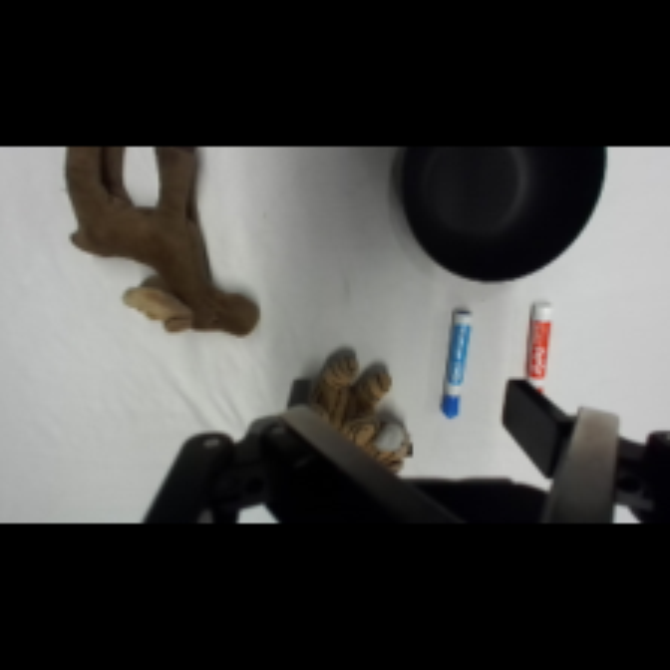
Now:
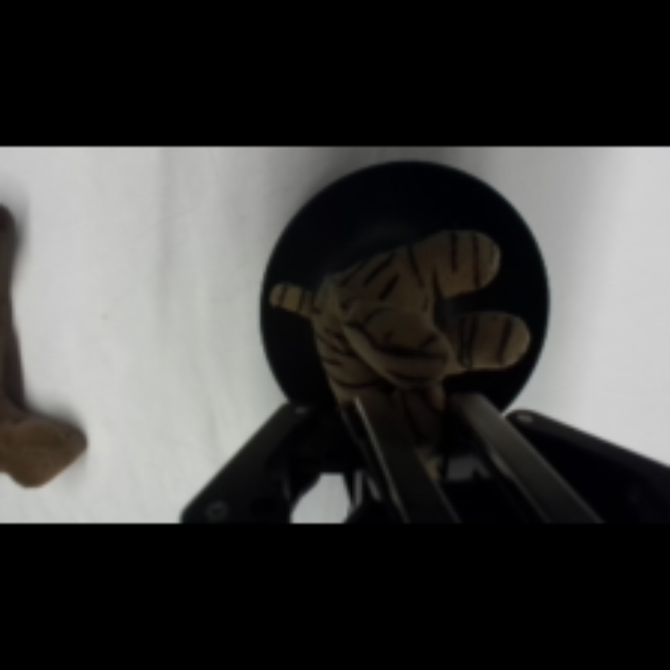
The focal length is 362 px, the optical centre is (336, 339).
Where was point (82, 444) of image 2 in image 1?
[258, 310]
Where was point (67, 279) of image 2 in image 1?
[235, 189]
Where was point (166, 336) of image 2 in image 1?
[308, 226]
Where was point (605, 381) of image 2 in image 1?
[635, 227]
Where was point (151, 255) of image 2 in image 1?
[293, 164]
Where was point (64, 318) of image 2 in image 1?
[235, 220]
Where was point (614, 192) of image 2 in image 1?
out of view
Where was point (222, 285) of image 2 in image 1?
[347, 181]
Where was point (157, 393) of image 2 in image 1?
[305, 269]
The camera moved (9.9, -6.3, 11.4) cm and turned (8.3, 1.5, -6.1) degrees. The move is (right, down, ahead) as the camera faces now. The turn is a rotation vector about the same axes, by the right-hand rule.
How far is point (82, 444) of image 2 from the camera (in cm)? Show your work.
Match in image 1: (258, 310)
Lens distortion: small
With the camera's turn undone = (258, 310) rotated by (-8.3, -1.5, 6.1) degrees = (249, 354)
Parallax in x = 249 - 82 = 167 px
Pixels from centre = 249 - 336 = -87 px
Depth = (focal length * move right - pixels from centre * move ahead) / parallax = (362 * 9.9 - (-87) * 11.4) / 167 = (3583.8 - (-991.8)) / 167 = 4575.6 / 167 = 27.4 cm
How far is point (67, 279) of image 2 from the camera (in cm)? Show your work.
Match in image 1: (235, 189)
Lens distortion: small
With the camera's turn undone = (235, 189) rotated by (-8.3, -1.5, 6.1) degrees = (243, 237)
Parallax in x = 243 - 67 = 176 px
Pixels from centre = 243 - 336 = -93 px
Depth = (focal length * move right - pixels from centre * move ahead) / parallax = (362 * 9.9 - (-93) * 11.4) / 176 = (3583.8 - (-1060.2)) / 176 = 4644 / 176 = 26.4 cm
